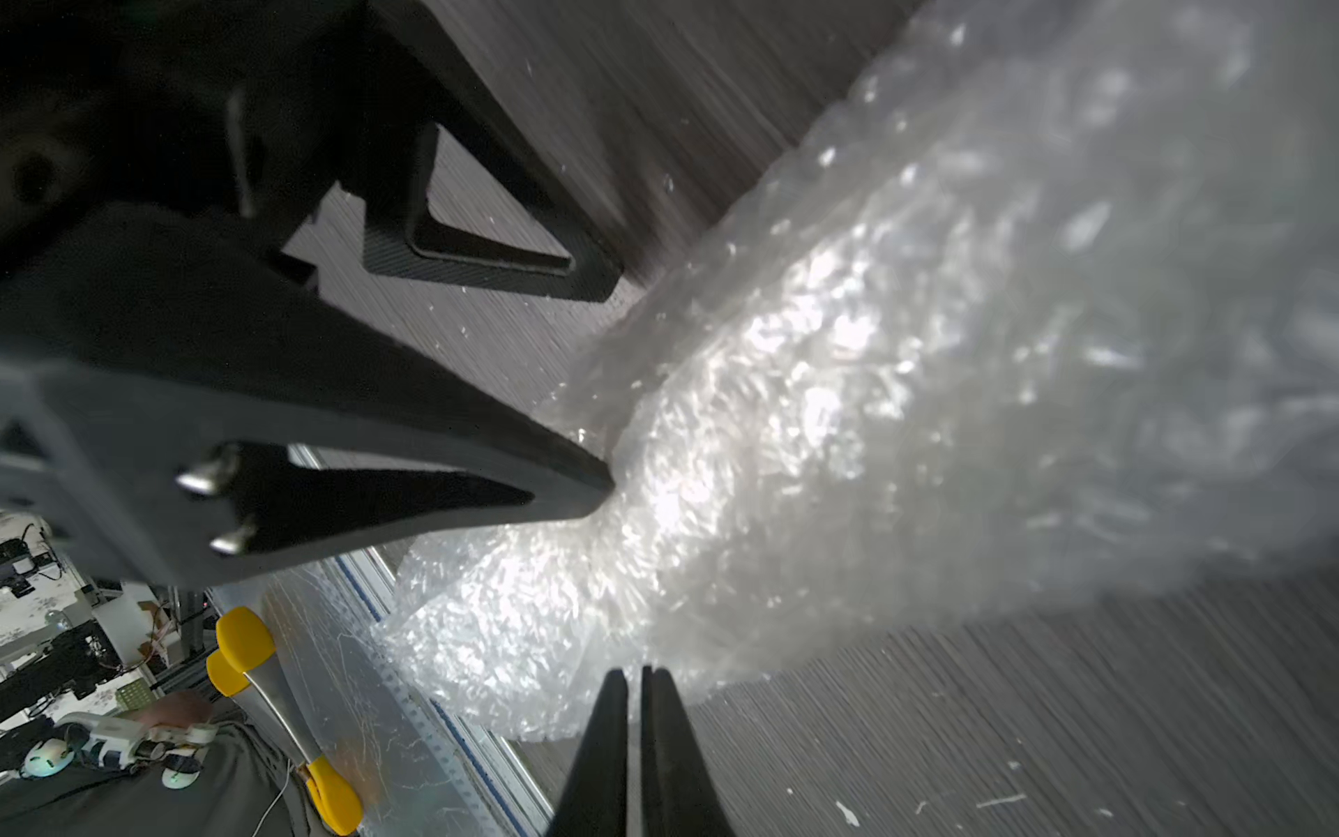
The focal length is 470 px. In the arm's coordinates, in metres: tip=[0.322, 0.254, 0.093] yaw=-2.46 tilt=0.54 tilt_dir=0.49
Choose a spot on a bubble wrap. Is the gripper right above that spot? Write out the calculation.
Bubble wrap: pixel (973, 388)
Spot straight below the gripper: (677, 651)
Error right in the image ≈ 0.041 m
Error up in the image ≈ 0.065 m
Image right, in the arm's axes = (cos(yaw), sin(yaw)) = (cos(-2.46), sin(-2.46)) = (-0.777, -0.630)
Image up, in the arm's axes = (-sin(yaw), cos(yaw)) = (0.630, -0.777)
Move = error right × image right + error up × image up = 0.041 × (-0.777, -0.630) + 0.065 × (0.630, -0.777) = (0.009, -0.076) m
Target = tip + move = (0.322, 0.254) + (0.009, -0.076) = (0.331, 0.178) m
Distance to move = √(0.009² + (-0.076)²) = 0.077 m
Lined up (within 0.02 m)? 0.077 ≥ 0.02, so no
